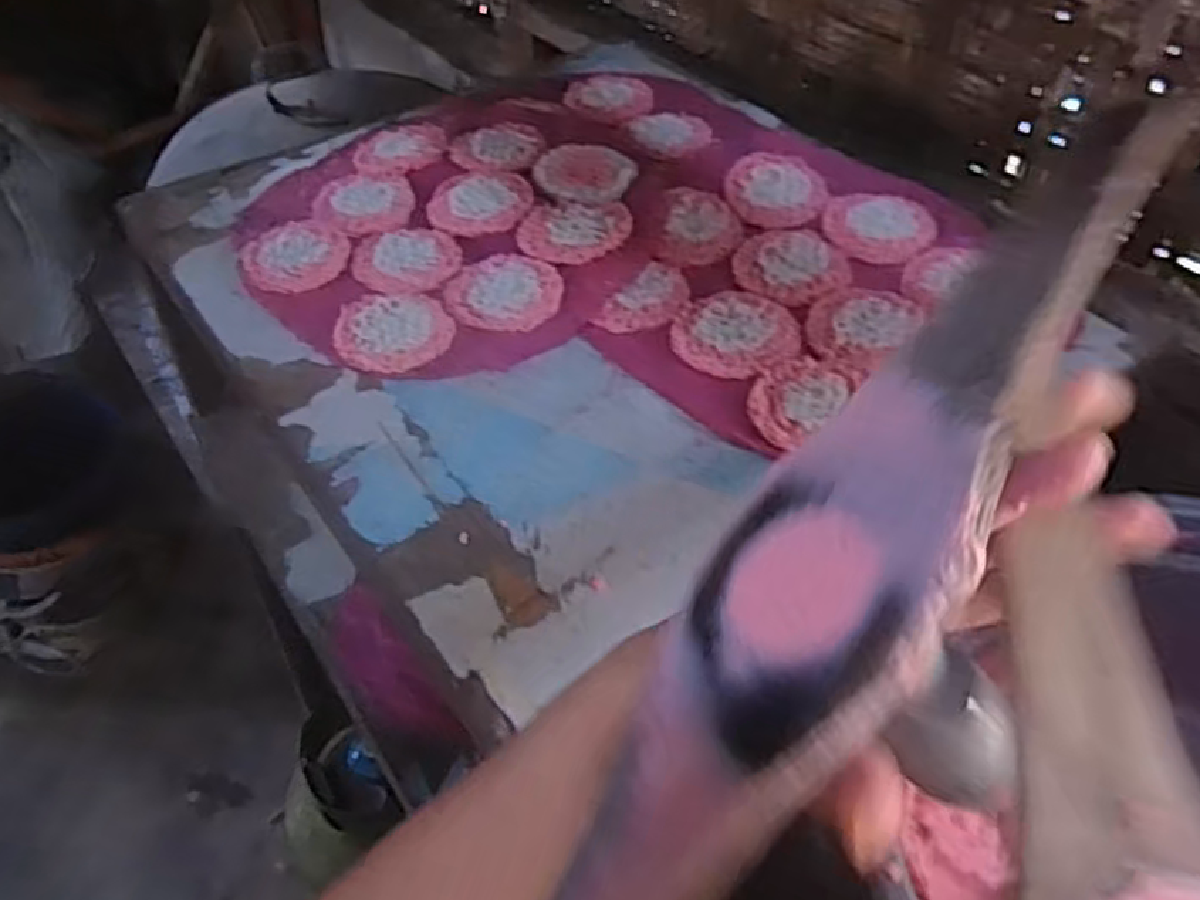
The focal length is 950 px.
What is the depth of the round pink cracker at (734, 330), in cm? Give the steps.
Opposite edges: (668, 335), (801, 335)
True span ≈ 8.8 cm
Apparent span = 801 - 668 = 133 px
Distance from the camera = focal length × true span / apparent span = 950 × 8.8 / 133 = 62.9 cm
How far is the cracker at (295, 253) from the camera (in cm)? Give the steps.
Opposite edges: (239, 267), (352, 245)
True span ≈ 8.7 cm
Apparent span = √((352 - 239)² + (267 - 245)²) = 115 px
Distance from the camera = focal length × true span / apparent span = 950 × 8.7 / 115 = 71.9 cm
